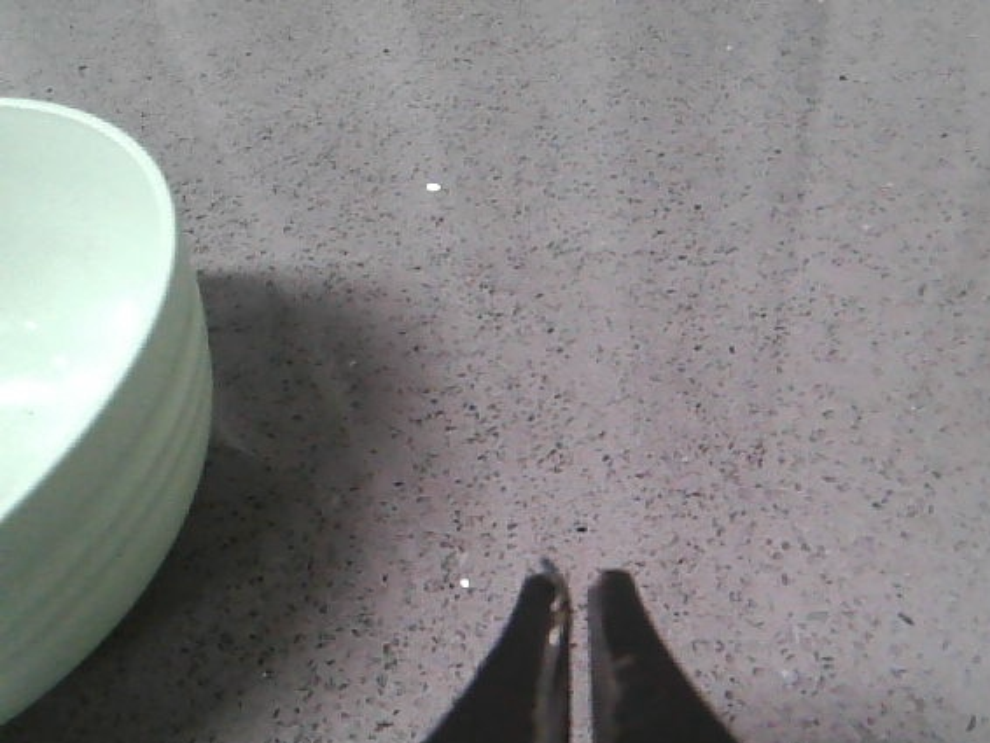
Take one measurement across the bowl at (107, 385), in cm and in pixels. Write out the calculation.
Physical span: about 13.2 cm
Edges: (105, 123), (105, 635)
Apparent span = 635 - 123 = 512 px
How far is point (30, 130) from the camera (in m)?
0.24
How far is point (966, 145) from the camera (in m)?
0.35
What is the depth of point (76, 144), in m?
0.24
